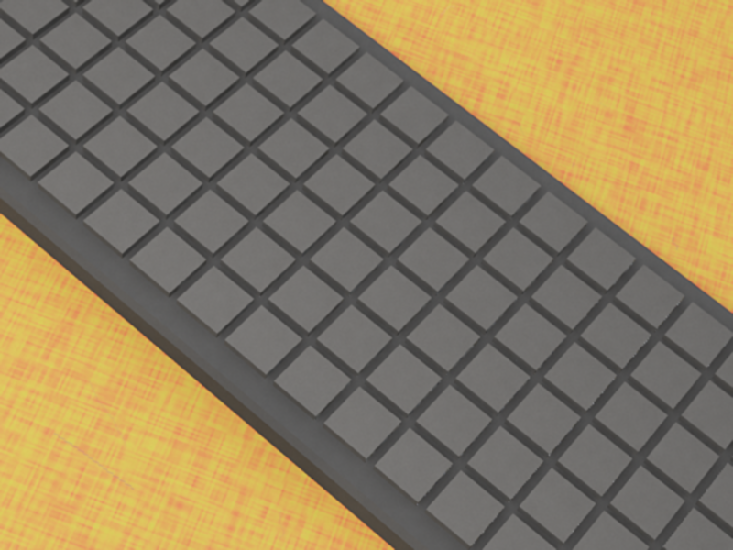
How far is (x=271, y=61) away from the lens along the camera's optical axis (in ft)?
1.652

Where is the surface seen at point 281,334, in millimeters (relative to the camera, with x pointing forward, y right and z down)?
(452, -25, 17)

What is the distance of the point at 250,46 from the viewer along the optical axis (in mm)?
502

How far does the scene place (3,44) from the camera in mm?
487

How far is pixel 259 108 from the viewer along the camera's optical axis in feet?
1.608

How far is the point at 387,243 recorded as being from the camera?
18.61 inches

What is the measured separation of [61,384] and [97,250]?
0.041 metres

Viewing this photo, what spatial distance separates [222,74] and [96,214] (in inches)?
2.60

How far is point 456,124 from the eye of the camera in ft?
1.637

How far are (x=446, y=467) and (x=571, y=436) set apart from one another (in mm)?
41

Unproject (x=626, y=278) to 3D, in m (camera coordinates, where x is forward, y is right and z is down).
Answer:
(0.484, 0.081, 0.001)

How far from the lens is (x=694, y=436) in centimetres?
46.0

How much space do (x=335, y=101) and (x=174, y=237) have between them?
74 millimetres

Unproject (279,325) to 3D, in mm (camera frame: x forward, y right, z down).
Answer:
(453, -25, 15)

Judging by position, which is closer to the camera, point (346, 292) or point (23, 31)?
point (346, 292)

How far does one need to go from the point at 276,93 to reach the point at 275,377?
0.099m

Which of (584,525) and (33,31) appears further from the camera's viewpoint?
(33,31)

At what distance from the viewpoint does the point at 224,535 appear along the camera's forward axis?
43.7 cm

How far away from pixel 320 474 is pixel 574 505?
7.3 centimetres

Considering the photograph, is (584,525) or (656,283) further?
(656,283)

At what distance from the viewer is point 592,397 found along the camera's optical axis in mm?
457
